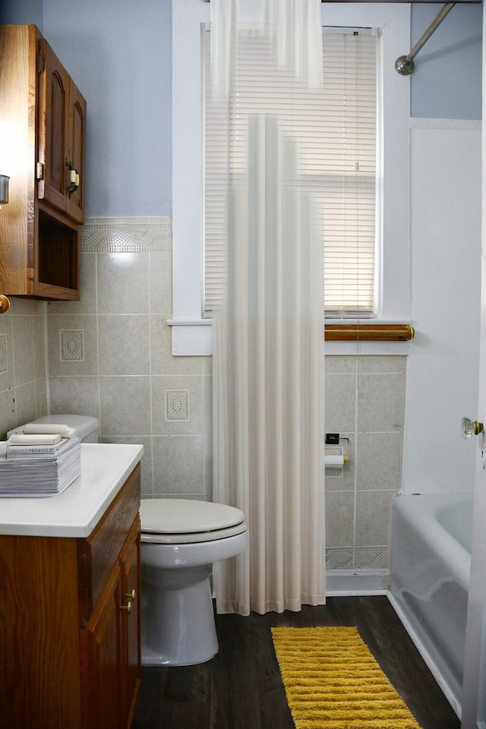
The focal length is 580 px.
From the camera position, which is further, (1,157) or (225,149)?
(225,149)

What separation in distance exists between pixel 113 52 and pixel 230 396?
4.73 feet

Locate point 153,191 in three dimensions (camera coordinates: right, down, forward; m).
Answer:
(-0.36, -0.70, 2.36)

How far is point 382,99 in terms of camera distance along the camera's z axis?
7.80 ft

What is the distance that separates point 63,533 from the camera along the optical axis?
1046 millimetres

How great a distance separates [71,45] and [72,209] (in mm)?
759

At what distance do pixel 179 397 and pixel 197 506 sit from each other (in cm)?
47

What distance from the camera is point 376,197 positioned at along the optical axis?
240 centimetres

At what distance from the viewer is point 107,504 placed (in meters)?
1.22

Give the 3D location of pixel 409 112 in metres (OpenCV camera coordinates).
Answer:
(0.68, -1.03, 2.39)

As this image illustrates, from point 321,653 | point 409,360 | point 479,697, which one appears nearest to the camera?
point 479,697

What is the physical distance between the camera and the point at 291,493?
228cm

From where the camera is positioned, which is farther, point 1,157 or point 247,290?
point 247,290

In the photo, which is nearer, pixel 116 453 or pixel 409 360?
pixel 116 453

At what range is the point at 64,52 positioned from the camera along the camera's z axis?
7.57 feet

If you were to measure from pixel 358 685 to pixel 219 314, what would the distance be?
135 cm

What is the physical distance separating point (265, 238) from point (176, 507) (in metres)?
1.05

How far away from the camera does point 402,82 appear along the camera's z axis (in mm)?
2375

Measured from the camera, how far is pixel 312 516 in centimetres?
230

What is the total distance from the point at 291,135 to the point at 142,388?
1.15 meters

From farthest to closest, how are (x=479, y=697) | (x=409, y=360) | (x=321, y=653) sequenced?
1. (x=409, y=360)
2. (x=321, y=653)
3. (x=479, y=697)

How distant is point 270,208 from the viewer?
86.4 inches

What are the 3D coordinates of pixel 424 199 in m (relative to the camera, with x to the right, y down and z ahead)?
(0.75, -0.68, 2.41)
